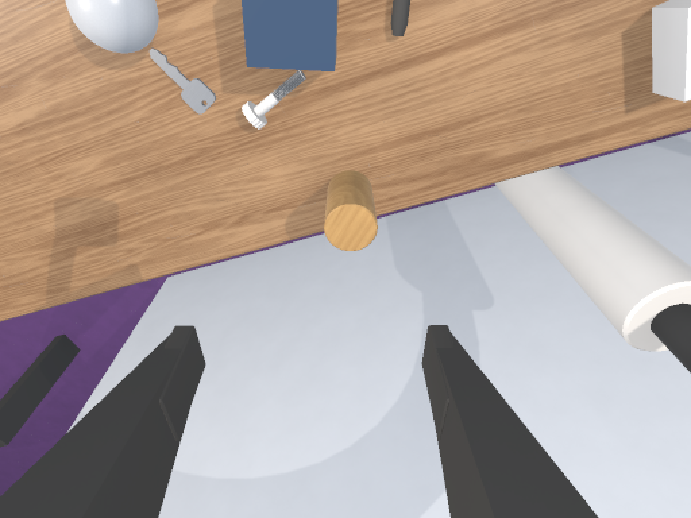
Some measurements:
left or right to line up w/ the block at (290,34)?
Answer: left
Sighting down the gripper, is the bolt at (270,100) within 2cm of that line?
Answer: No.
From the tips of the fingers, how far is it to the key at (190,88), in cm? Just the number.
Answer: 23.2
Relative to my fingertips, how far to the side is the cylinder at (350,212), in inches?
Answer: 0.6 to the right
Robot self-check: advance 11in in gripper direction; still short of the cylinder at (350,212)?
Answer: No.
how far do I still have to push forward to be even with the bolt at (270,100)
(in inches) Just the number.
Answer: 7.8
